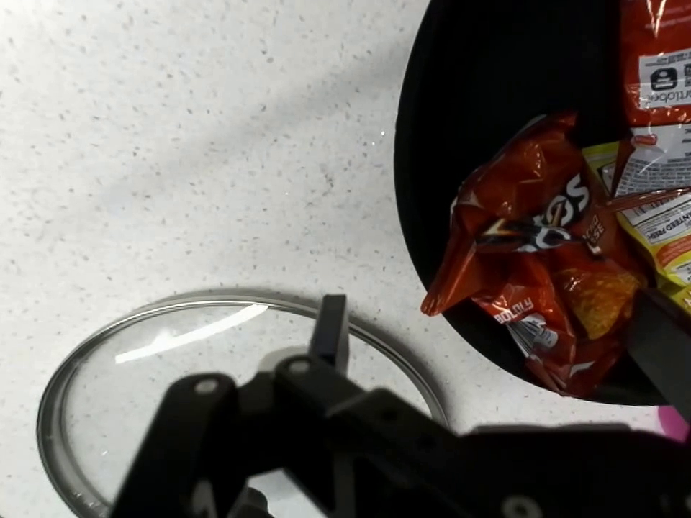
Operator: Quick sanity check: point (363, 410) more than 200 millimeters out from the camera?
Robot: Nope
Operator: Work out how far point (671, 302) is from the camera's viewpoint. A rough figure will do.
Robot: 142 millimeters
Operator: What distance is point (436, 382) from the camera at? A rough figure will do.
Robot: 350 millimeters
